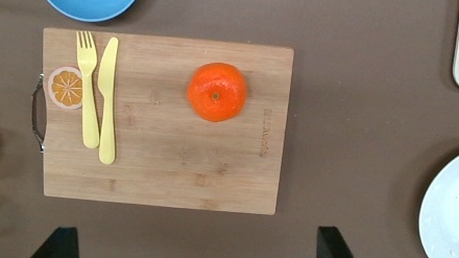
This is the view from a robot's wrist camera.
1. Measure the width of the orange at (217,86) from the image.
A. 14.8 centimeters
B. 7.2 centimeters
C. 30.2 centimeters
B.
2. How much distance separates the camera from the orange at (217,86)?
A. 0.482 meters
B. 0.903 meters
A.
